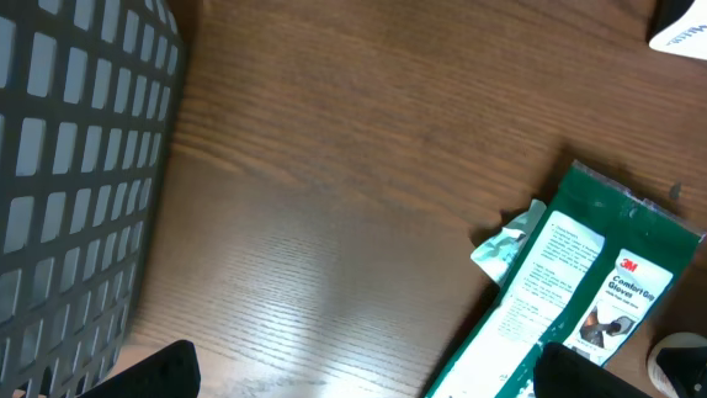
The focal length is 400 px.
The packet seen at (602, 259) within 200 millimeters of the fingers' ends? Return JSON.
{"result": false}
